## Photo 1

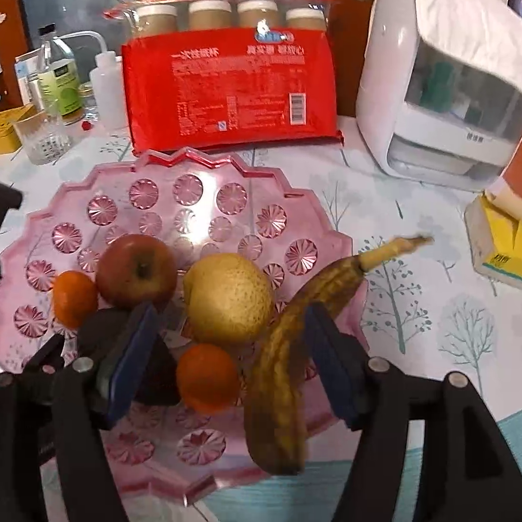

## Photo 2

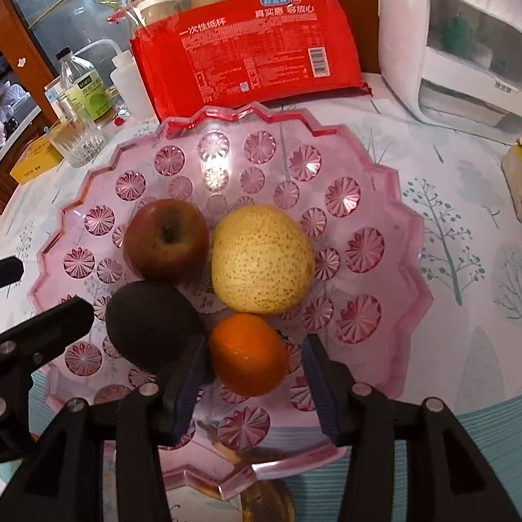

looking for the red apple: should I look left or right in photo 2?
Left
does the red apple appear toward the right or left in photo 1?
Left
